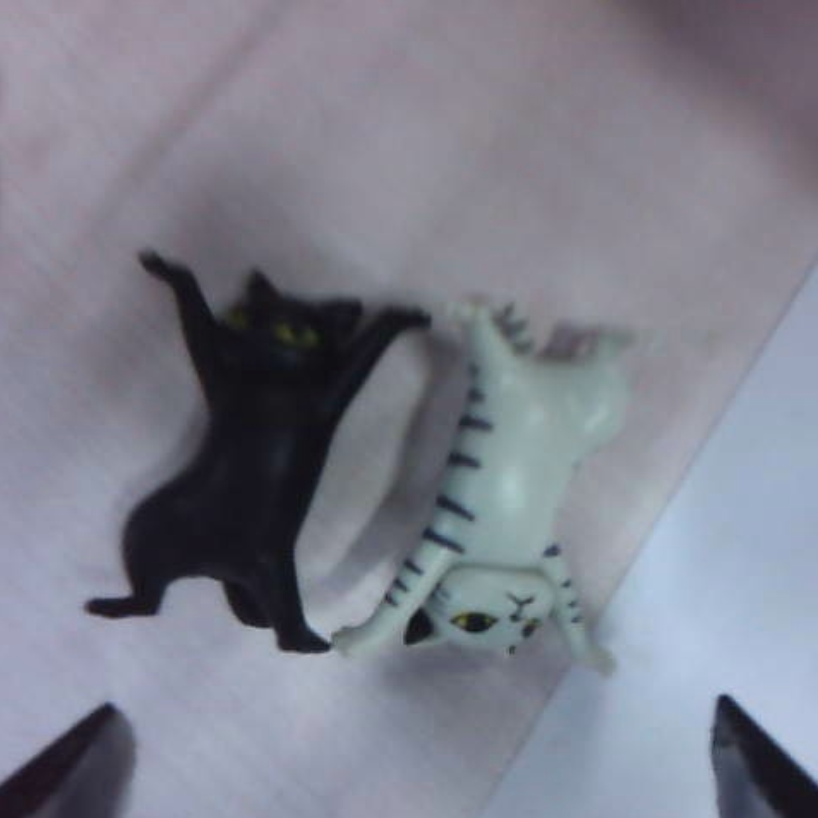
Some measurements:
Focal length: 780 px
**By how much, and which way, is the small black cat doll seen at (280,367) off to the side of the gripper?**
left by 2.4 centimetres

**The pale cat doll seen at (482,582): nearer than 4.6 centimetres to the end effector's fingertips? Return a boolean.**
true

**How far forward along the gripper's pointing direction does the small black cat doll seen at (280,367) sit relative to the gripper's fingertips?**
approximately 4.0 centimetres

